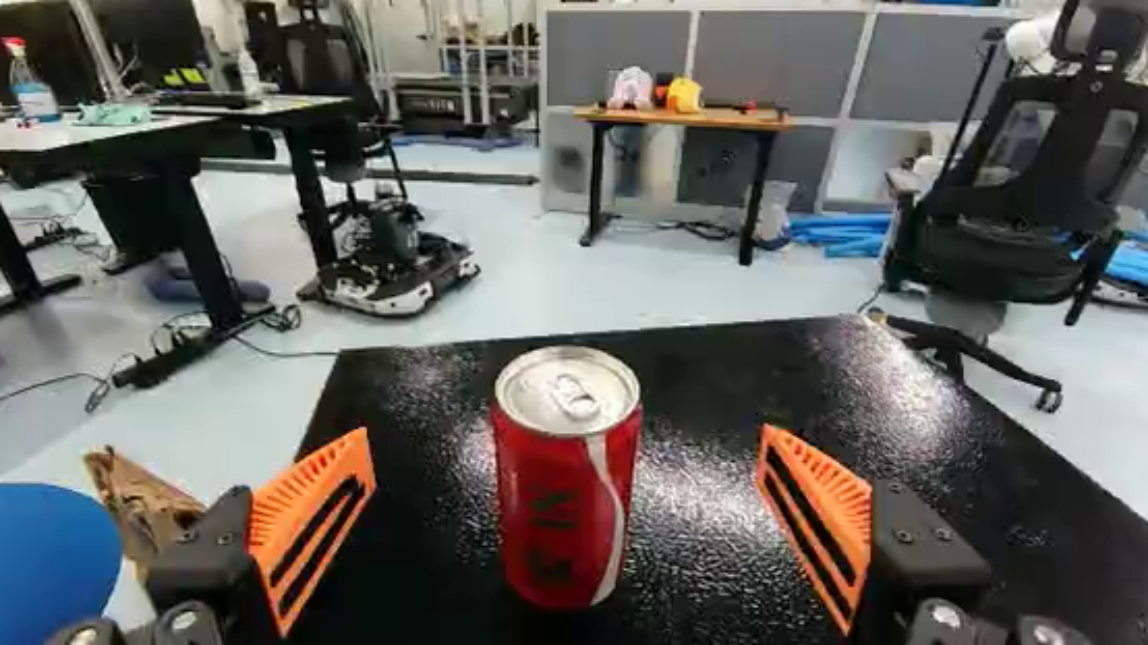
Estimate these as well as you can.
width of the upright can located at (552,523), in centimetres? 5.3 centimetres
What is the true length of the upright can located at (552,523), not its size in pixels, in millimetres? 115 millimetres
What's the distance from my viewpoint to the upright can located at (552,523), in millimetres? 192 millimetres
